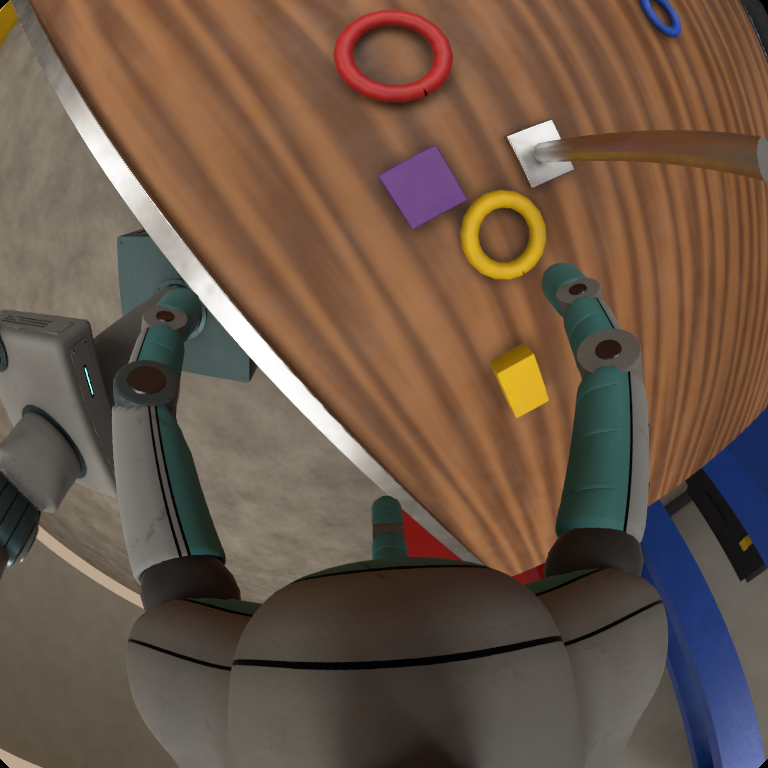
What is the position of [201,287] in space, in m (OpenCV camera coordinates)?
(-0.191, -0.101, 0.292)

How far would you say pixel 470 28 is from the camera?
0.538ft

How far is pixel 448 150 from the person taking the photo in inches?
9.56

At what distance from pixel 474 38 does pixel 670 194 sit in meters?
0.30

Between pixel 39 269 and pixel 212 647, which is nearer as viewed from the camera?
pixel 212 647

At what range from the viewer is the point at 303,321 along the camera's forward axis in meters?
0.33

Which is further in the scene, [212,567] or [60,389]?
[60,389]

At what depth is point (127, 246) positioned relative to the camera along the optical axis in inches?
28.08

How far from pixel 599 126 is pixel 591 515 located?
1.290 feet

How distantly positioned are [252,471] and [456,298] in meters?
1.69

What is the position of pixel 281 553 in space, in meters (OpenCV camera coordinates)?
(-0.816, 1.349, 2.244)

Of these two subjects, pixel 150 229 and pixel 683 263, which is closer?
pixel 150 229

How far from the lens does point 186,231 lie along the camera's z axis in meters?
0.27

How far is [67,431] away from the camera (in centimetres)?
33.5

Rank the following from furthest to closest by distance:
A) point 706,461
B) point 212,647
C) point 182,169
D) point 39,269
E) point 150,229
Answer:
point 39,269, point 706,461, point 150,229, point 182,169, point 212,647

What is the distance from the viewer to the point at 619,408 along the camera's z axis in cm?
6.6

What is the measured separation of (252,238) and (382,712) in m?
0.34

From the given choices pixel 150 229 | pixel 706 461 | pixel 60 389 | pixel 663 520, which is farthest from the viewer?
pixel 663 520

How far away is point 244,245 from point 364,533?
2.15 meters

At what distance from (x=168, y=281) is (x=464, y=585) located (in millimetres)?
1059

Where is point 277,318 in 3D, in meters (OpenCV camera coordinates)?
(-0.114, -0.070, 0.329)

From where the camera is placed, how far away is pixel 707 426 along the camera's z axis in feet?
1.64

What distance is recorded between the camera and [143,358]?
85 millimetres
